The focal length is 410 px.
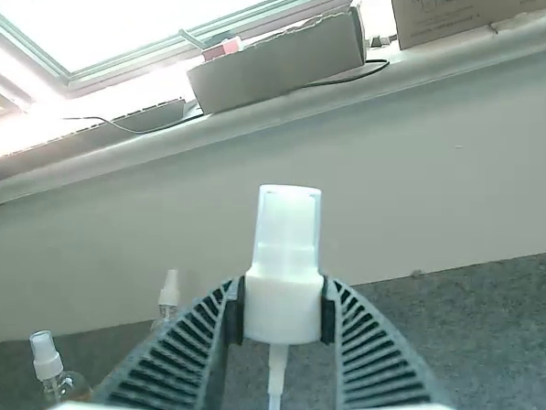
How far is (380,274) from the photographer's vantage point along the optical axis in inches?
20.31

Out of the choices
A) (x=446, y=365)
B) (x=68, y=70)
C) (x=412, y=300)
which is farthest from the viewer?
(x=68, y=70)

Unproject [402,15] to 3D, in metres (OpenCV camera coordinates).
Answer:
(0.134, -0.196, 0.424)

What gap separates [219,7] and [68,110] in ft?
1.394

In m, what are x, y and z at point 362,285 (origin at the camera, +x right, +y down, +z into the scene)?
(0.114, 0.103, 0.521)

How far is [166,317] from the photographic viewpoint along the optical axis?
0.442 meters

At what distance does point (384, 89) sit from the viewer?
395 mm

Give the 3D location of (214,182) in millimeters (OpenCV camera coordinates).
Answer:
(-70, -27, 497)

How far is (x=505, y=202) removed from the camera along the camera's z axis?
1.469 feet

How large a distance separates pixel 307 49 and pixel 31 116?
33.62 inches

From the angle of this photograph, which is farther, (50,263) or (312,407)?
(50,263)

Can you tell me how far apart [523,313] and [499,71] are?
0.780 feet

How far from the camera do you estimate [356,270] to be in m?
0.520

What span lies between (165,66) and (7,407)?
2.216ft

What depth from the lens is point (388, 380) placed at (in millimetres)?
84

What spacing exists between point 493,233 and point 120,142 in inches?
17.20

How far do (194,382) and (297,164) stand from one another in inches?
15.48

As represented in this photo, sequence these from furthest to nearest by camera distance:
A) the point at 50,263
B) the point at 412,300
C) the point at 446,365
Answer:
the point at 50,263 → the point at 412,300 → the point at 446,365

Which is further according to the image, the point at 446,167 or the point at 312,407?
the point at 446,167

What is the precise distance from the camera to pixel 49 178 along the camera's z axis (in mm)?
505

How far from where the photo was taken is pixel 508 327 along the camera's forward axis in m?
0.393

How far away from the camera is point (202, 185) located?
50.1 cm

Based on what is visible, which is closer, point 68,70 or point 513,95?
point 513,95
